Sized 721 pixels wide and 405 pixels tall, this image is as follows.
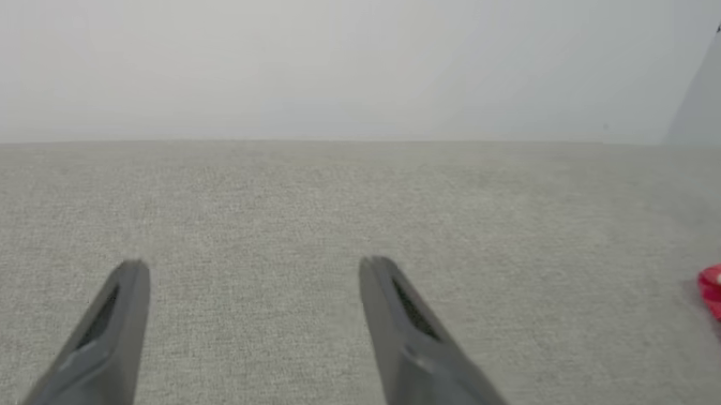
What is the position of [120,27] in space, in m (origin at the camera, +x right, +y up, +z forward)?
(-0.249, 0.185, 0.514)

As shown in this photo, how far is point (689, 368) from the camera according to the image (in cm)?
28.5

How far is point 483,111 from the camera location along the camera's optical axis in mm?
717

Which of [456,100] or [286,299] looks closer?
[286,299]

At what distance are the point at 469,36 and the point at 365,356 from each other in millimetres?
498

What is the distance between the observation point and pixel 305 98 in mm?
625

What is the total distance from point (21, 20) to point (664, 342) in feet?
1.909

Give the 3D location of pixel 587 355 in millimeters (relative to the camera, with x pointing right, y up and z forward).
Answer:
(107, -73, 279)

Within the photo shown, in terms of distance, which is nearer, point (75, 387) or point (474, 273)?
point (75, 387)

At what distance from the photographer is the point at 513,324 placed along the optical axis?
28.7cm

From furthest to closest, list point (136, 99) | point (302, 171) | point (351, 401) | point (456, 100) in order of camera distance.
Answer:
1. point (456, 100)
2. point (136, 99)
3. point (302, 171)
4. point (351, 401)

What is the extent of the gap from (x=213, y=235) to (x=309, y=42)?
347 millimetres

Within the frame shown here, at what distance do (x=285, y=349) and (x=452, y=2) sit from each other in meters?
0.499

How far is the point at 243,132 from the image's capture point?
61.7 centimetres

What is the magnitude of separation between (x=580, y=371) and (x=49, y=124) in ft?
1.792

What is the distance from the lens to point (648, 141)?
2.738ft

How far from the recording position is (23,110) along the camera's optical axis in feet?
1.711

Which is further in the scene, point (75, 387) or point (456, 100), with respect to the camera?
point (456, 100)

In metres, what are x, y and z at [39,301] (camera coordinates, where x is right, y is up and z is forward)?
(-0.162, -0.050, 0.244)

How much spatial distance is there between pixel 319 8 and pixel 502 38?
0.758 ft

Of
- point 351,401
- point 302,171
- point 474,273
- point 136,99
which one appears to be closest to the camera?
point 351,401

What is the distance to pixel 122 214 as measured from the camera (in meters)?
0.317

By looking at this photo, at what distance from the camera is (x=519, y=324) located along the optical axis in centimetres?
28.8
